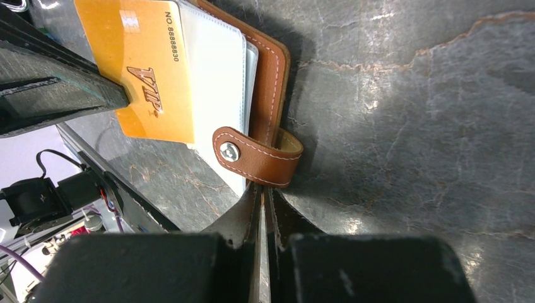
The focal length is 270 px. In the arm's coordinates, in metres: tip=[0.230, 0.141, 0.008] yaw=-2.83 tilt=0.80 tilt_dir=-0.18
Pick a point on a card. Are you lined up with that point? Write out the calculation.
Card: at (132, 28)
Where the gripper would land, going straight down: (269, 180)
Gap right in the picture ~ -0.064 m
Gap up in the picture ~ 0.076 m
Picture right, in the arm's axes = (cos(yaw), sin(yaw)) = (cos(-2.83), sin(-2.83)) = (-0.952, -0.307)
Picture up, in the arm's axes = (-sin(yaw), cos(yaw)) = (0.307, -0.952)
Move = gap right * picture right + gap up * picture up = -0.064 * (-0.952, -0.307) + 0.076 * (0.307, -0.952) = (0.084, -0.053) m
New position = tip + move = (0.230, 0.141) + (0.084, -0.053) = (0.314, 0.088) m
Distance to move = sqrt(0.084**2 + (-0.053)**2) = 0.099 m
Lined up (within 0.02 m)? 0.099 >= 0.02, so no
